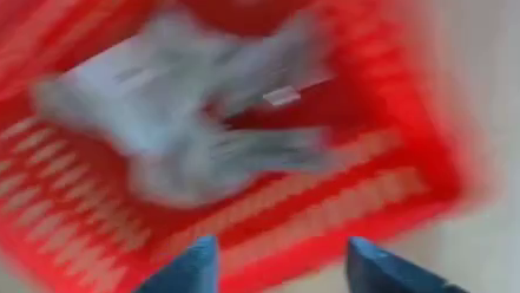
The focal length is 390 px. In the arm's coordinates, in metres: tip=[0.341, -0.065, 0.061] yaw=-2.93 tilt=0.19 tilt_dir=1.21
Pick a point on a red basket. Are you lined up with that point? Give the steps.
Red basket: at (22, 177)
Where the gripper would land: (292, 166)
Gap right in the picture ≈ -0.110 m
Gap up in the picture ≈ -0.005 m
Picture right, in the arm's axes = (cos(yaw), sin(yaw)) = (cos(-2.93), sin(-2.93)) = (-0.978, -0.210)
Picture up, in the arm's axes = (-sin(yaw), cos(yaw)) = (0.210, -0.978)
Move = gap right × picture right + gap up × picture up = -0.110 × (-0.978, -0.210) + (-0.005) × (0.210, -0.978) = (0.107, 0.028) m
New position = tip + move = (0.341, -0.065) + (0.107, 0.028) = (0.448, -0.037) m
Distance to move = √(0.107² + 0.028²) = 0.111 m
Lined up (within 0.02 m)? 0.111 ≥ 0.02, so no
